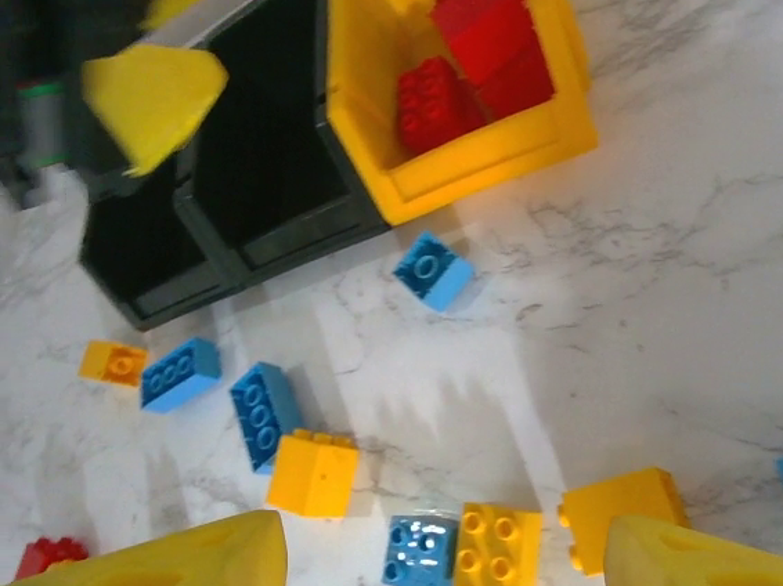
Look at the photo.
(1) From the camera's view, can you rule out the blocky yellow brick at [314, 469] being to the left of the small blue lego at [435, 272]?
Solution: no
(2) If someone wants the gripper to touch the blocky yellow brick at [314, 469], which way, left or right, should they move it in the camera's view?
Solution: left
(3) Moving your eyes upward from the bottom of the picture, which do you hit first: the blocky yellow brick at [314, 469] or the small blue lego at [435, 272]?
Solution: the blocky yellow brick
(4) Does a band rising from the image's bottom edge touch the yellow lego at [500, 538] before it touches the small blue lego at [435, 272]?
Solution: yes
